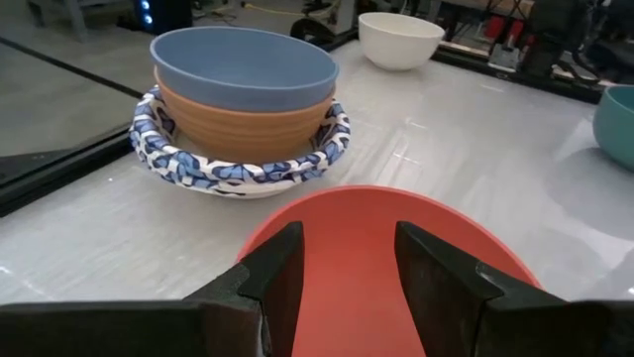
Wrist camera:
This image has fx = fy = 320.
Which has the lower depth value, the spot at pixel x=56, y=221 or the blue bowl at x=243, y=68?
spot at pixel x=56, y=221

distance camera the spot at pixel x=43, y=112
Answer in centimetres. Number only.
149.4

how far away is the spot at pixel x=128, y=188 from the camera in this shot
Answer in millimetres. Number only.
290

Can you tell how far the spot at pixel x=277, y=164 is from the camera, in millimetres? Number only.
242

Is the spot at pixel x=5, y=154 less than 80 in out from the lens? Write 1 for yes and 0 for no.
1

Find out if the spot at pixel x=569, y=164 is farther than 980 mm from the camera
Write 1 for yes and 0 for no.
0

